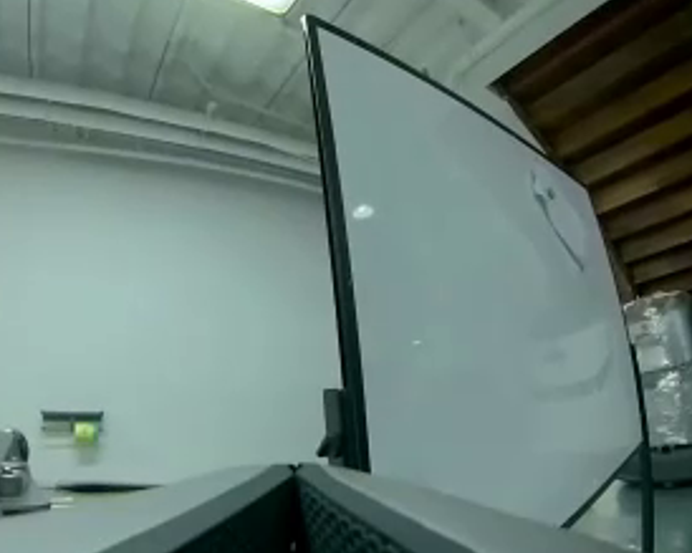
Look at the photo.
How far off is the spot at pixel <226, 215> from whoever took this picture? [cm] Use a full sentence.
The spot at pixel <226, 215> appears at a camera distance of 237 cm.
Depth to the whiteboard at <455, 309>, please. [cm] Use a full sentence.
The scene depth at the whiteboard at <455, 309> is 56 cm.
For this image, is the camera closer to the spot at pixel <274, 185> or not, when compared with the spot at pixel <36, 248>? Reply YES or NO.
NO
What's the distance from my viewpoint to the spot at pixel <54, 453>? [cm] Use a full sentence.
In this image, the depth of the spot at pixel <54, 453> is roughly 140 cm.
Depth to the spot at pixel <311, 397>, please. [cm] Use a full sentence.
The image puts the spot at pixel <311, 397> at a depth of 234 cm.
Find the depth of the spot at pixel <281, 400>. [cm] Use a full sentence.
Looking through the camera, the spot at pixel <281, 400> is about 220 cm away.
